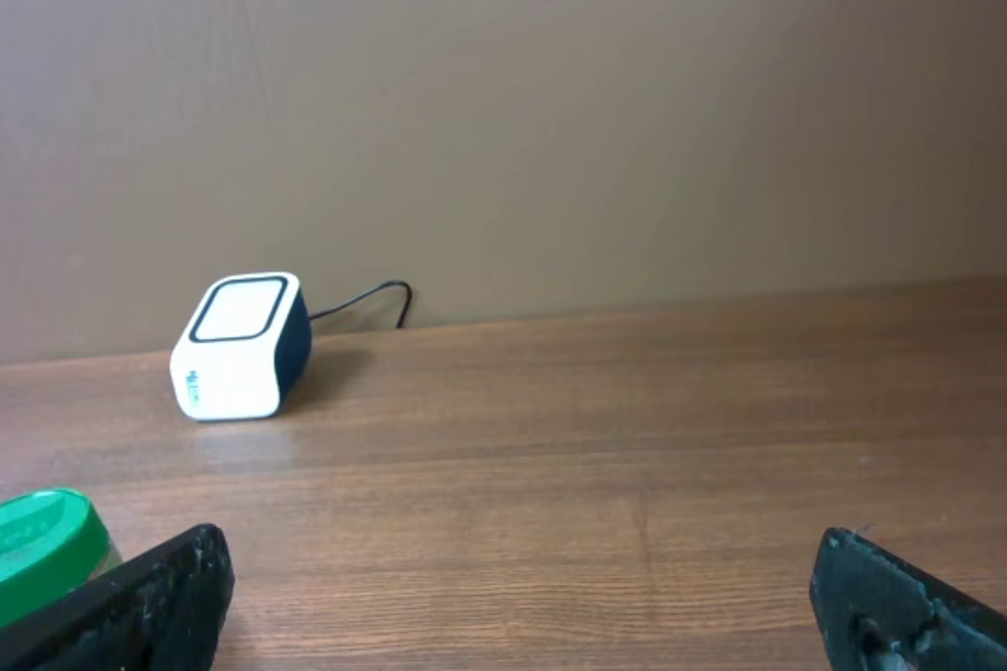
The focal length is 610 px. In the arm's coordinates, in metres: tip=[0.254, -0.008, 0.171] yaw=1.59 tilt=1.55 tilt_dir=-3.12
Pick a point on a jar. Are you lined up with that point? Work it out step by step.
Jar: pixel (28, 550)
Spot straight below the gripper: below the image
Error right in the image ≈ -0.220 m
Error up in the image ≈ 0.118 m
Image right, in the arm's axes = (cos(yaw), sin(yaw)) = (cos(1.59), sin(1.59)) = (-0.019, 1.000)
Image up, in the arm's axes = (-sin(yaw), cos(yaw)) = (-1.000, -0.019)
Move = error right * image right + error up * image up = -0.220 * (-0.019, 1.000) + 0.118 * (-1.000, -0.019) = (-0.114, -0.222) m
New position = tip + move = (0.254, -0.008) + (-0.114, -0.222) = (0.140, -0.230) m
Length of the move = sqrt((-0.114)^2 + (-0.222)^2) = 0.250 m
Lined up (within 0.02 m)? 0.250 >= 0.02, so no
